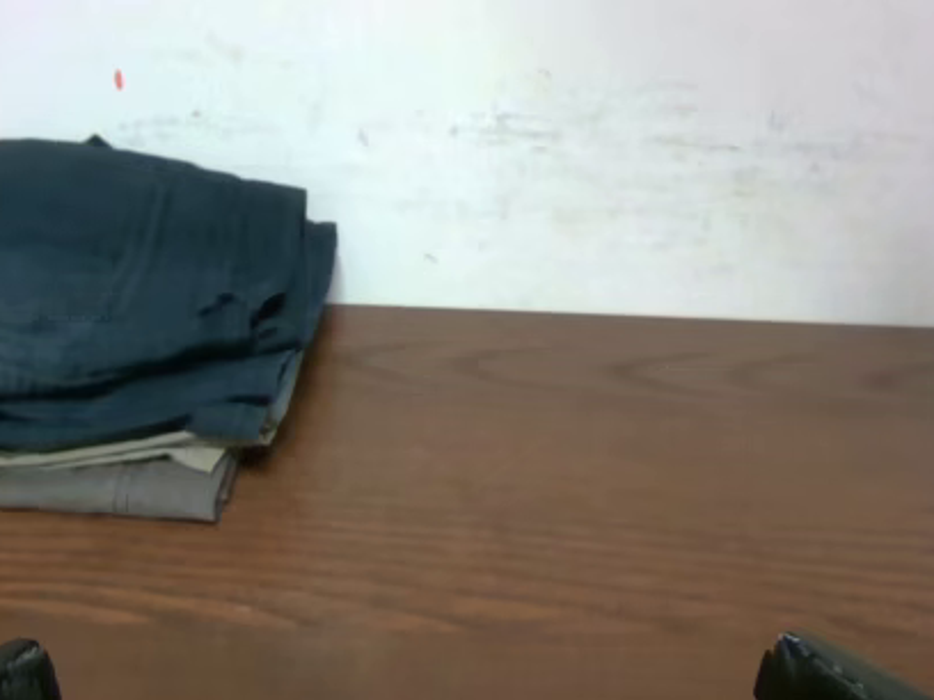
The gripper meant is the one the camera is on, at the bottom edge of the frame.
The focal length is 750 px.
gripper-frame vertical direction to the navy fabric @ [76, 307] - down
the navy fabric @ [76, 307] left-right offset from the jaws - 0.18 metres to the left
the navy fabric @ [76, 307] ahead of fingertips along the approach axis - 0.32 metres
